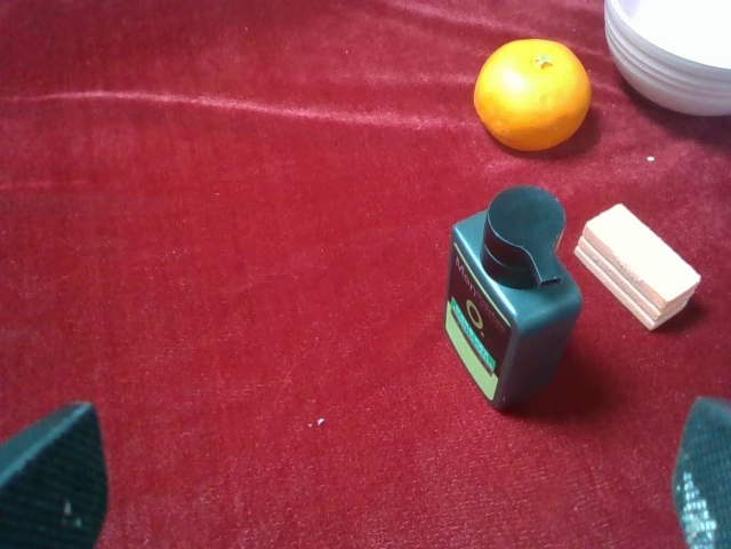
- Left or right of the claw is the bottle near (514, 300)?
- Right.
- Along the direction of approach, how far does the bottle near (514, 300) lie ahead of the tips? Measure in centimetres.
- Approx. 16.9 cm.
